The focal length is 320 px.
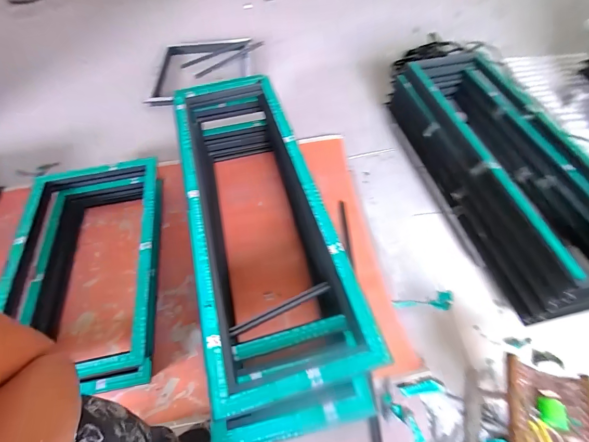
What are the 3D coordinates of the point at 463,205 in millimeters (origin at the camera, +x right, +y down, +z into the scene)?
(758, -69, 1438)

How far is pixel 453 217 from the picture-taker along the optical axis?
1494 mm

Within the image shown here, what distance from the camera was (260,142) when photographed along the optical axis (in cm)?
175.9

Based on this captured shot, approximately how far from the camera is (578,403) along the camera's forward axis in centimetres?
89.9

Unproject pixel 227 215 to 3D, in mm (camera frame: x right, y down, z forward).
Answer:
(-352, -32, 1697)

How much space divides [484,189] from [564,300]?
0.489 m

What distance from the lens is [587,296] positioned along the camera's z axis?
3.608 feet

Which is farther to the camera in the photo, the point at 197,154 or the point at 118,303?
the point at 197,154

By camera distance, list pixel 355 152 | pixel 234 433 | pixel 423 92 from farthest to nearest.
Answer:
pixel 355 152
pixel 423 92
pixel 234 433

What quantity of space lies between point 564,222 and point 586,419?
32.41 inches

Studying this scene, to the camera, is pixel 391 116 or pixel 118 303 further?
pixel 391 116

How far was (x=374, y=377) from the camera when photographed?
114.5 centimetres

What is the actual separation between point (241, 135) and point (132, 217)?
712mm

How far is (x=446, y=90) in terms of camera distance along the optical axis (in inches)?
74.37

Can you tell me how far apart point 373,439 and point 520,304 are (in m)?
0.789

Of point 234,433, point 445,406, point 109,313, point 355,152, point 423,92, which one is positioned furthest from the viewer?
point 355,152

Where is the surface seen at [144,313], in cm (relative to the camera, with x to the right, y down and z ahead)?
(-54.9, 33.9, 117.2)

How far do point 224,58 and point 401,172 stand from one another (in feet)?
5.584

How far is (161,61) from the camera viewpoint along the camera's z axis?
247.4 cm

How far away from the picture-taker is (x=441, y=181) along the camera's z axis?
1.554 m

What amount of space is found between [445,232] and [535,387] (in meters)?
0.723

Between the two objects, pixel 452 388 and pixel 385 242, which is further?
pixel 385 242

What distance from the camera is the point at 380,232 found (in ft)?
5.078
